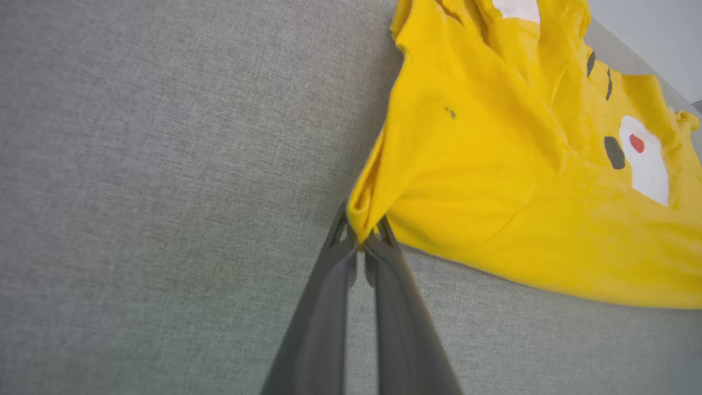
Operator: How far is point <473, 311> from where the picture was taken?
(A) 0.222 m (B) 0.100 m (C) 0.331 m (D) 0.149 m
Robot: D
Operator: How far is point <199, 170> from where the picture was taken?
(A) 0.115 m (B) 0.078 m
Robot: A
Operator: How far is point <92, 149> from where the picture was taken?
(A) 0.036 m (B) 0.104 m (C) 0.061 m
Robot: B
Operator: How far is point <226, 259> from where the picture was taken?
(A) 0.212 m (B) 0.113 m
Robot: B
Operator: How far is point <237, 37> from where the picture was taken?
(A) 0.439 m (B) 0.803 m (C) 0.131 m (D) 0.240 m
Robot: C
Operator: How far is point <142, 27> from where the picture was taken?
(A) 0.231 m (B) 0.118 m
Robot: B
